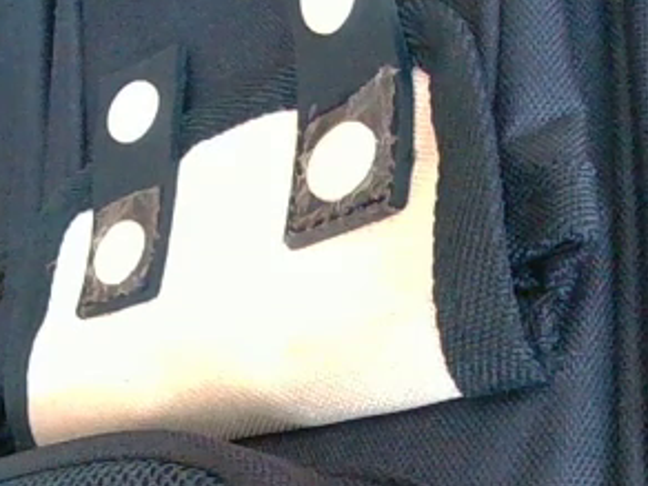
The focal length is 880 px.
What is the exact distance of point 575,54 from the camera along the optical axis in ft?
0.464

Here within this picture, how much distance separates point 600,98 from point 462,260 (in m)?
0.035

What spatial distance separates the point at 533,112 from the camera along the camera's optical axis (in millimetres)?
136

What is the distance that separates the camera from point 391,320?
0.434 ft

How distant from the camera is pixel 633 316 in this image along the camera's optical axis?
0.124 metres

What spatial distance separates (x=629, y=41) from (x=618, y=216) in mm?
28

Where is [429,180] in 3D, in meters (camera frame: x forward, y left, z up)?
(0.136, -0.016, 0.009)

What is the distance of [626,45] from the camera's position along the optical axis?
138 millimetres

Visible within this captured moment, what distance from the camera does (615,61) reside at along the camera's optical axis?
0.455 feet

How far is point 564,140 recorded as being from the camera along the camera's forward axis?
133 millimetres

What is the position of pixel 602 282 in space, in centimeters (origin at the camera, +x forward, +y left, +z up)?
(12.7, -4.1, -0.6)

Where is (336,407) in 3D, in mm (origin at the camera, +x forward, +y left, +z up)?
(137, -2, -26)

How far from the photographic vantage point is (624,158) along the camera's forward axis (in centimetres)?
13.3

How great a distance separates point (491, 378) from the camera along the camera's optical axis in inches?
4.86
